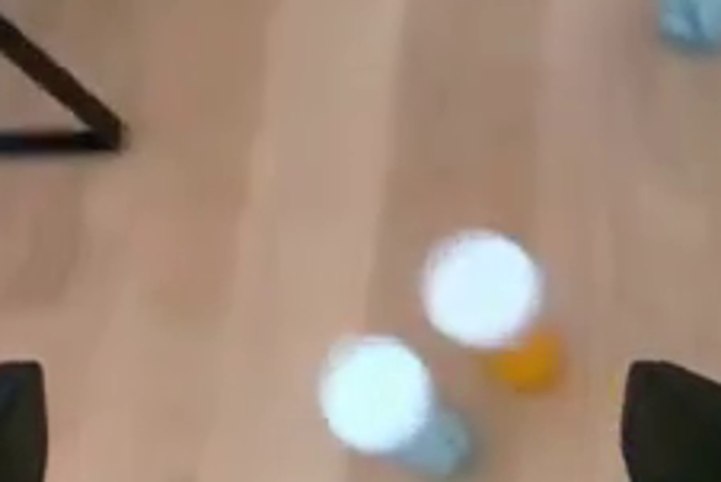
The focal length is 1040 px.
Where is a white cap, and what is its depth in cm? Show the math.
Position in the image: (486, 279)
Edges: (422, 288), (543, 288)
Apparent span = 543 - 422 = 121 px
Actual span ≈ 2.7 cm
Depth = focal length × actual span / apparent span = 1040 × 2.7 / 121 = 23.2 cm
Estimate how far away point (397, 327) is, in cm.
30.4
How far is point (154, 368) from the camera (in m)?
0.333
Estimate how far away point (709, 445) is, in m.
0.088
